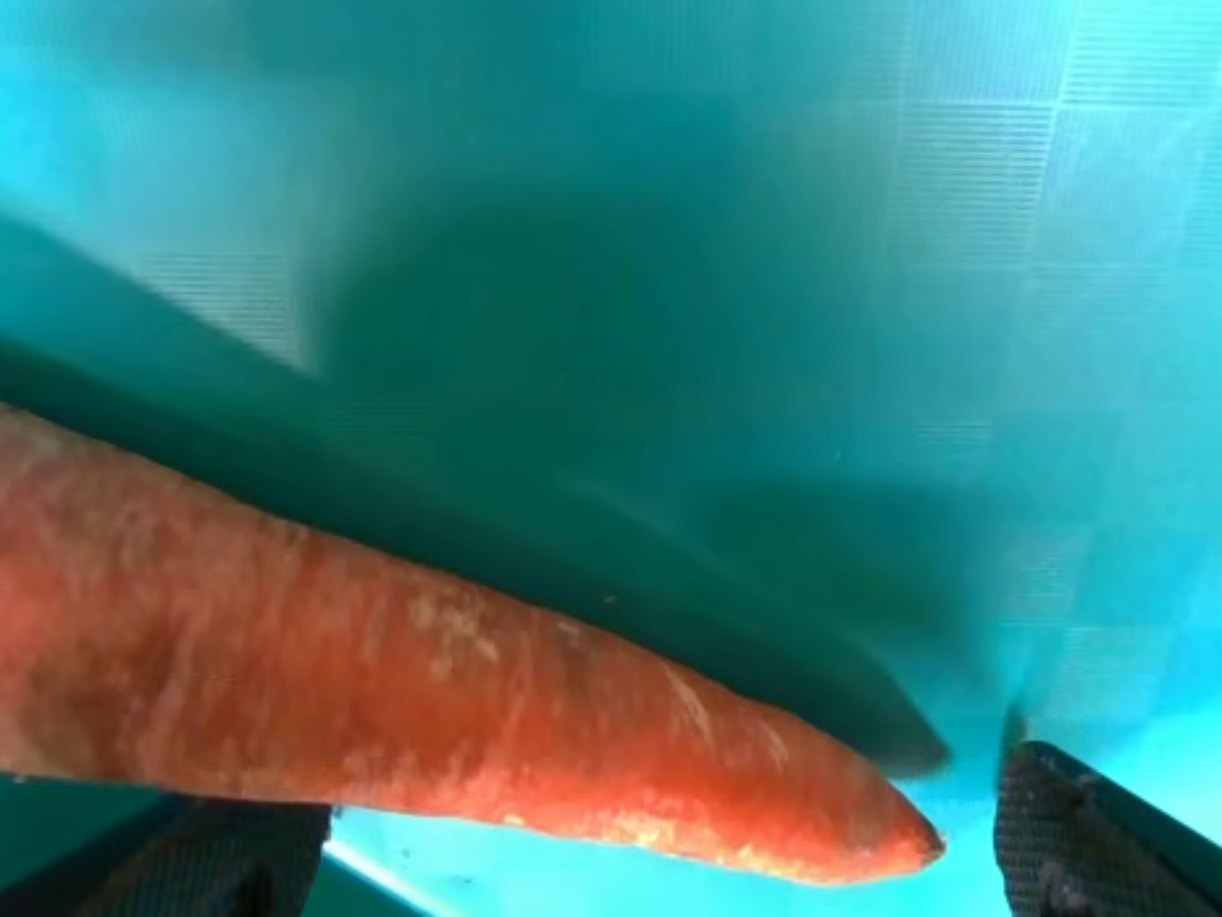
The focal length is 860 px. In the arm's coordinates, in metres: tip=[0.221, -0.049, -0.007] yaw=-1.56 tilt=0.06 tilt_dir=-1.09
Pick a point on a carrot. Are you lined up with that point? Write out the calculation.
Carrot: at (93, 626)
Going straight down, the gripper lands at: (655, 777)
Gap right in the image: about -0.045 m
Gap up in the image: about 0.032 m
Image right, in the arm's axes = (cos(yaw), sin(yaw)) = (cos(-1.56), sin(-1.56)) = (0.011, -1.000)
Image up, in the arm's axes = (-sin(yaw), cos(yaw)) = (1.000, 0.011)
Move = gap right * image right + gap up * image up = -0.045 * (0.011, -1.000) + 0.032 * (1.000, 0.011) = (0.032, 0.045) m
Target = tip + move = (0.221, -0.049) + (0.032, 0.045) = (0.253, -0.004) m
Length of the move = sqrt(0.032^2 + 0.045^2) = 0.055 m
Lined up (within 0.02 m)? 0.055 >= 0.02, so no
